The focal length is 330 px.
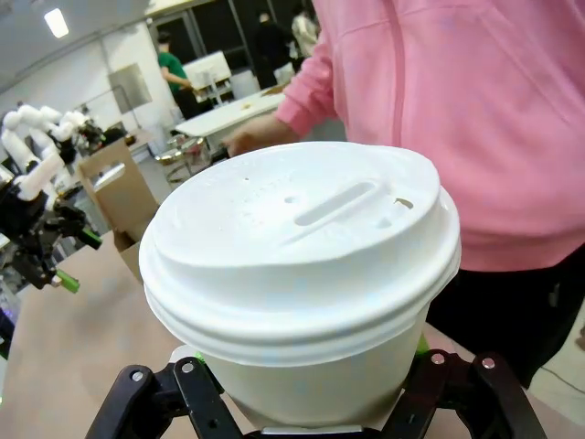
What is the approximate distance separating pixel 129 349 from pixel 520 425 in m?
0.452

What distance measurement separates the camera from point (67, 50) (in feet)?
13.293

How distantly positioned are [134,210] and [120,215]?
2.7cm

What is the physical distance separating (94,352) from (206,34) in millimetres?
6134

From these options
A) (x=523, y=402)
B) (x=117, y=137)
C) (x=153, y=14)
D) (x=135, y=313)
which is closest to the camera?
(x=523, y=402)

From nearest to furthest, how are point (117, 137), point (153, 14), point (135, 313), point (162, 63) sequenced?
point (135, 313) < point (117, 137) < point (162, 63) < point (153, 14)

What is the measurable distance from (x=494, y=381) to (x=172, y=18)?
250.97 inches

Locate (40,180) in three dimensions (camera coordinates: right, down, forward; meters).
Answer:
(-0.300, -0.056, 0.314)

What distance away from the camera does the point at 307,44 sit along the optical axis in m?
4.489

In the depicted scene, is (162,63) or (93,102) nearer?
(162,63)

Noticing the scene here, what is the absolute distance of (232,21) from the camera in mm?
5293

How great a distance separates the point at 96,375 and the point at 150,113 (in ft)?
18.941

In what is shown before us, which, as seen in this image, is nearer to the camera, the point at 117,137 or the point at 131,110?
the point at 117,137

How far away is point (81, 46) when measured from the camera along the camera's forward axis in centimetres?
417.3

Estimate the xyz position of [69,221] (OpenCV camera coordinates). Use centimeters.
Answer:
(-33.7, -0.8, 42.6)

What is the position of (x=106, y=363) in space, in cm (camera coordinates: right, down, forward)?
(-25.5, 18.7, 38.1)

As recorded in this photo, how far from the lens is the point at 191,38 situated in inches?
199.90

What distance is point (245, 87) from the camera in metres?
4.285

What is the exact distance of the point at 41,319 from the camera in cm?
51.8

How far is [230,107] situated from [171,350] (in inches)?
64.74

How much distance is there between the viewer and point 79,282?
59.6 centimetres

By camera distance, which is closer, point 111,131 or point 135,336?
point 135,336

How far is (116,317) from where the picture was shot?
463mm
